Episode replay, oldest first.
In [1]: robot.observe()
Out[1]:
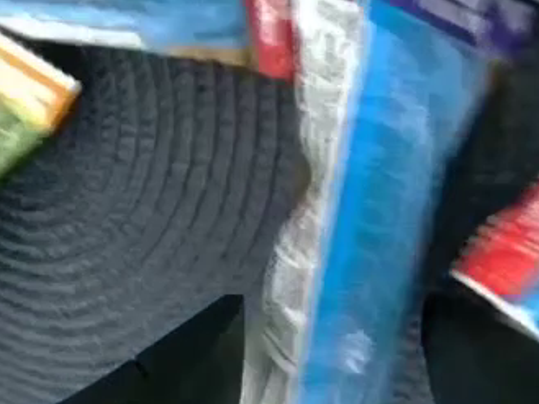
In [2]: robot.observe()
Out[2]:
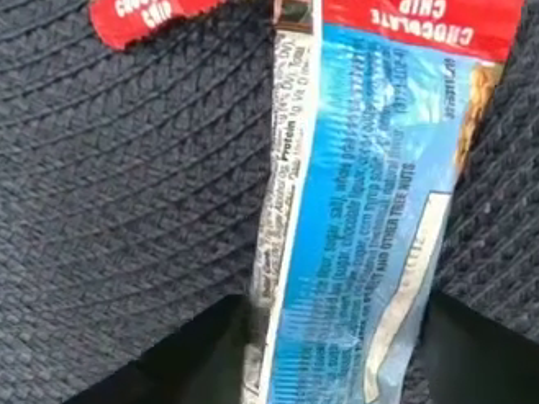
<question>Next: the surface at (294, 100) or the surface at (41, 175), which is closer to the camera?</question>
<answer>the surface at (294, 100)</answer>
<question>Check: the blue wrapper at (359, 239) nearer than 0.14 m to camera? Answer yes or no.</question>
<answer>yes</answer>
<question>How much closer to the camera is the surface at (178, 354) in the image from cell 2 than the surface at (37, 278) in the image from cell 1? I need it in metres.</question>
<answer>0.082 m</answer>
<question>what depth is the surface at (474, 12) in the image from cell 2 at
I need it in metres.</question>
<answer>about 0.090 m</answer>
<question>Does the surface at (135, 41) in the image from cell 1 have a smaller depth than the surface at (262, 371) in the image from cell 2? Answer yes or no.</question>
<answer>no</answer>
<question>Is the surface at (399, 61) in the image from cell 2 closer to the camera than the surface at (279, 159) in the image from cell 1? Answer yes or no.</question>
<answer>yes</answer>
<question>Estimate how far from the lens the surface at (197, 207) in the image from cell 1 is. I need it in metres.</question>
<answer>about 0.133 m</answer>
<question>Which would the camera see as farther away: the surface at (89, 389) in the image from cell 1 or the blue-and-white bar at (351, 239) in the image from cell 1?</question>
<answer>the blue-and-white bar at (351, 239) in the image from cell 1</answer>
